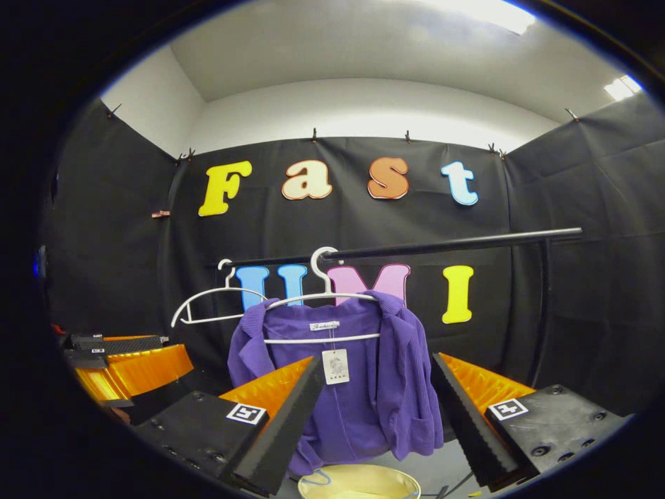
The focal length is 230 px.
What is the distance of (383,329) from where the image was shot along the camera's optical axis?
0.366 metres

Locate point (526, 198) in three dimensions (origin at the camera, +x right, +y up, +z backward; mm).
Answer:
(1024, 331, -856)

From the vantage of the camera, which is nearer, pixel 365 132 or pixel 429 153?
pixel 429 153

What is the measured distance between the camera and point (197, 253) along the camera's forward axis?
35.92 inches

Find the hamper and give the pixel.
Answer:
(356, 484)

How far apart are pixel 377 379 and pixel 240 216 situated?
87.4cm

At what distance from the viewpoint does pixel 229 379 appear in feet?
2.818

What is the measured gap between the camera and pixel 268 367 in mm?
308

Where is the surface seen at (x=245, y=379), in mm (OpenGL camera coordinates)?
(-164, -247, -311)

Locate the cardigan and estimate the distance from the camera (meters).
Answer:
[356,390], 0.372 meters

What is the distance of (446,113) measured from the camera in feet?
4.381

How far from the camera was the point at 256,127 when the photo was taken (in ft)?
4.461

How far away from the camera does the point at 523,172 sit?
871 mm

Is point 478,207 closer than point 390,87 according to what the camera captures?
Yes

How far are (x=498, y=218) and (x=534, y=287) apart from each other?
45.1 cm

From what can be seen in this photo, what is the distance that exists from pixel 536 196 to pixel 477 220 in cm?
40.6

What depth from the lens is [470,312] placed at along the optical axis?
2.690 feet

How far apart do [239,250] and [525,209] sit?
1.428 metres

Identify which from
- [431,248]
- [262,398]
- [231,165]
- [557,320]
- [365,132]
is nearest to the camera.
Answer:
[262,398]
